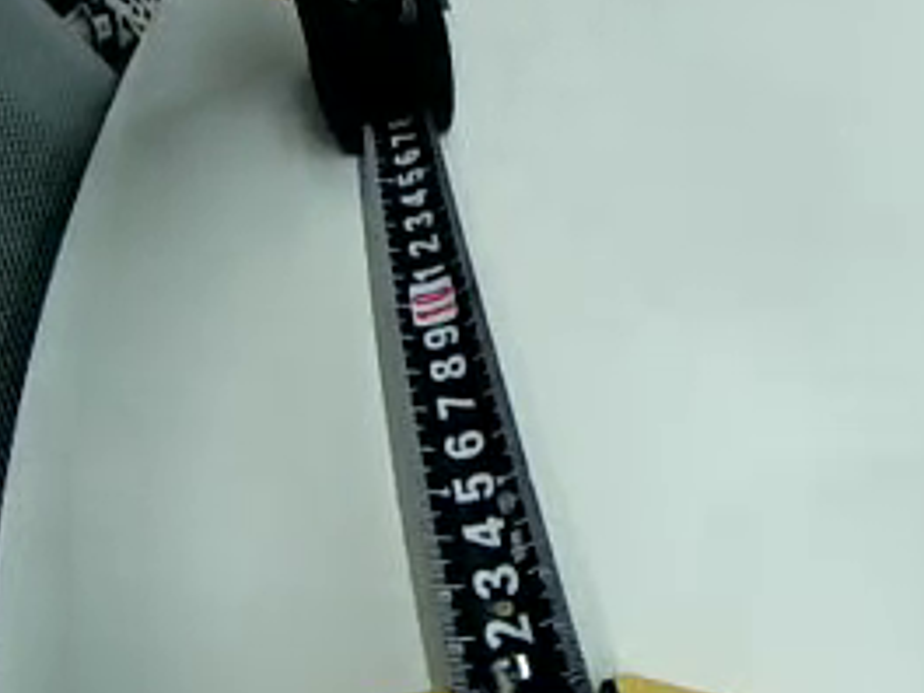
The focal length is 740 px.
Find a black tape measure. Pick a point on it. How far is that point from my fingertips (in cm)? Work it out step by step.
Where the fingertips would meet: at (563, 677), depth ≈ 12.5 cm
Black tape measure: at (523, 691), depth ≈ 11.3 cm
Forward = object depth − fingertip depth = 11.3 − 12.5 = -1.2 cm
Right of the fingertips ≈ -0.7 cm
Down from the fingertips ≈ -0.3 cm
Straight-line distance = √(forward² + right² + down²) = √((-1.2)² + (-0.7)² + (-0.3)²) = 1.4 cm
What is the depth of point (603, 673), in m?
0.126
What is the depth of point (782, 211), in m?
0.199
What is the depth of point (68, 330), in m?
0.193
